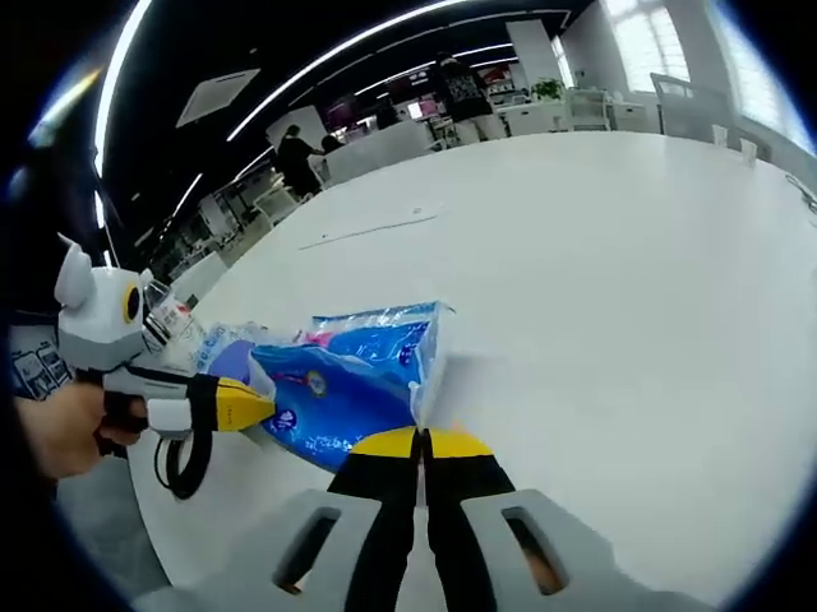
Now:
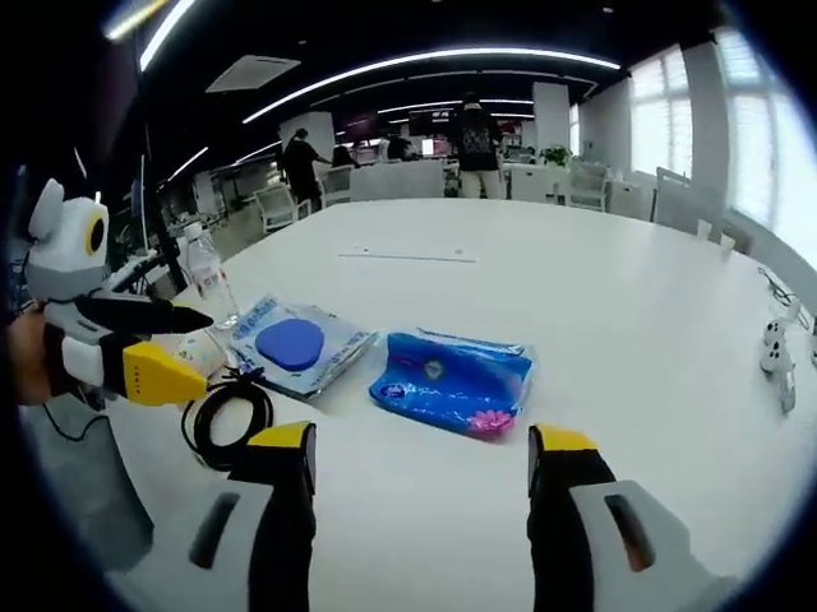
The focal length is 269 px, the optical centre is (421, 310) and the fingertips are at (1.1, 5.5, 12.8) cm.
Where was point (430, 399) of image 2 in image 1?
[323, 422]
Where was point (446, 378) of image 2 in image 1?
[332, 390]
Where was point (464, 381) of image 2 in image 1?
[350, 392]
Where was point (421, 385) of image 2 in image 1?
[311, 405]
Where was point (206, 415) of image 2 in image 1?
[173, 452]
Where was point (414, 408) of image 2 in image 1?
[305, 440]
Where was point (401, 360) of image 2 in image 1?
[285, 377]
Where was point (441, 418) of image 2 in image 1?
[319, 451]
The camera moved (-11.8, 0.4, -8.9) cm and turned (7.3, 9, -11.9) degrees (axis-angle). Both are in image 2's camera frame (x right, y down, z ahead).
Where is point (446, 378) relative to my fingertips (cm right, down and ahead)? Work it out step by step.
Same point in image 1: (332, 390)
Lens distortion: small
Without the rotation = (332, 390) rotated by (-7.3, -9, 11.9) degrees = (256, 409)
Shift in x = 256 − 446 = -190 px
Pixels from centre = 256 − 421 = -165 px
Depth = (focal length × move right − pixels from centre × move ahead) ÷ shift = (269 × (-11.8) − (-165) × (-8.9)) ÷ (-190) = (-3174.2 − 1468.5) ÷ (-190) = -4642.7 ÷ (-190) = 24.4 cm
Right of the camera = (x − centre x) × depth ÷ focal length = (446 − 421) × 24.4 ÷ 269 = 2.3 cm
Down from the camera = (y − centre y) × depth ÷ focal length = (378 − 310) × 24.4 ÷ 269 = 6.2 cm
Offset = (right, down, depth) − fingertips = (2.3, 6.2, 24.4) − (1.1, 5.5, 12.8) = (1.2, 0.7, 11.6) cm
Would the fingertips close on that exact spot? no
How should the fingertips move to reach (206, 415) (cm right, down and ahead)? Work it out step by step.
Same point in image 1: (173, 452)
Lens distortion: too large to triangulate
Depth ≈ 20.2 cm
Right of the camera ≈ -23.0 cm
Down from the camera ≈ 11.3 cm
Offset = (right, down, depth) − fingertips = (-23.0, 11.3, 20.2) − (1.1, 5.5, 12.8) = (-24.1, 5.8, 7.4) cm
Would the fingertips close on that exact spot? no
